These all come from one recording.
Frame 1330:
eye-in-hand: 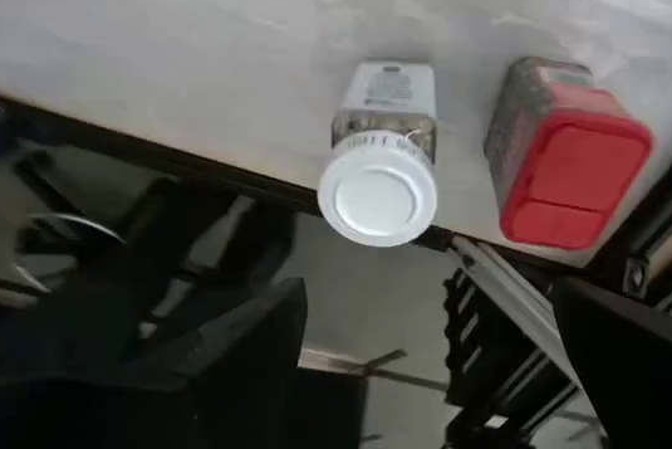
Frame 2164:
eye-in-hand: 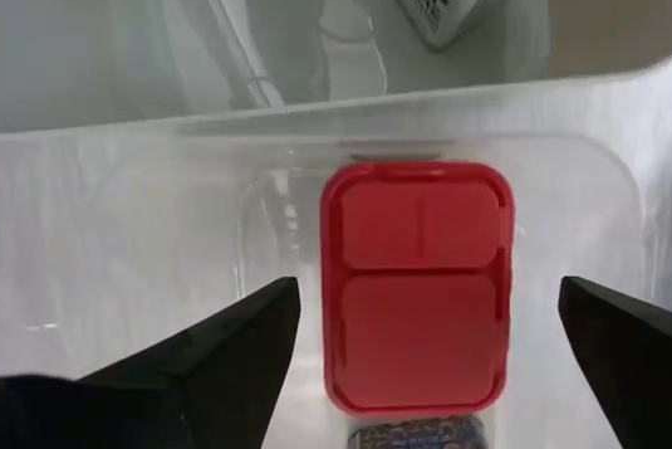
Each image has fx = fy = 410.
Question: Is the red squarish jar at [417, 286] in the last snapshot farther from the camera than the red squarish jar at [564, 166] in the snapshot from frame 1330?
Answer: no

